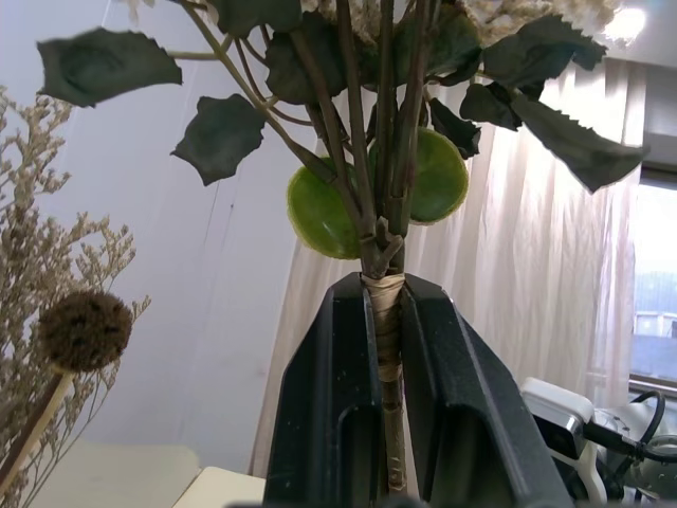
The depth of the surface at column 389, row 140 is 9 centimetres.
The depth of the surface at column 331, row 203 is 10 centimetres.
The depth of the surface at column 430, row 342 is 7 centimetres.
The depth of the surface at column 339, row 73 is 10 centimetres.
